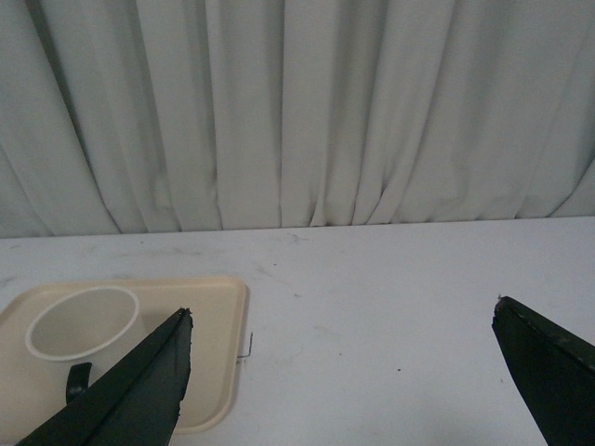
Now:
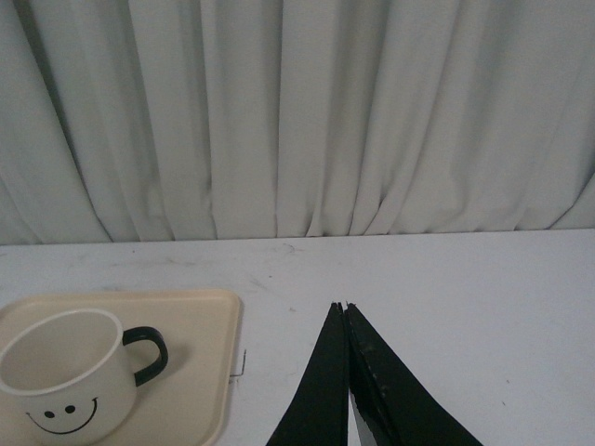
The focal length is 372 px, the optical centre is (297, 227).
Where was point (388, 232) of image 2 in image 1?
[389, 221]
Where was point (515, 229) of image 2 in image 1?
[515, 217]
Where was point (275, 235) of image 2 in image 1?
[279, 225]
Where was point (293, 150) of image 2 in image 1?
[296, 141]
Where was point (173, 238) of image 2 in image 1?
[180, 229]
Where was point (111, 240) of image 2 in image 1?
[119, 231]
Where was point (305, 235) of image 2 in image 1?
[308, 225]
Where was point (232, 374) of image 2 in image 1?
[240, 356]
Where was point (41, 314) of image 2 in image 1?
[55, 301]
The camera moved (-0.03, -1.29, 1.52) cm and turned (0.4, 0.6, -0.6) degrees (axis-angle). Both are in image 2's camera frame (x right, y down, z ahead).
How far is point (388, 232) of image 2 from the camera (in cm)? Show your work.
Same point in image 1: (389, 221)
Lens distortion: small
With the camera's turn undone = (389, 221) rotated by (-0.4, -0.6, 0.6) degrees = (385, 225)
Shift in y = 225 - 232 = -7 px, too small to triangulate
Depth ~ 64.4 cm
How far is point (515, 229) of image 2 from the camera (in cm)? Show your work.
Same point in image 1: (515, 217)
Lens distortion: small
With the camera's turn undone = (515, 217) rotated by (-0.4, -0.6, 0.6) degrees = (510, 222)
Shift in y = 222 - 229 = -7 px, too small to triangulate
Depth ~ 65.8 cm
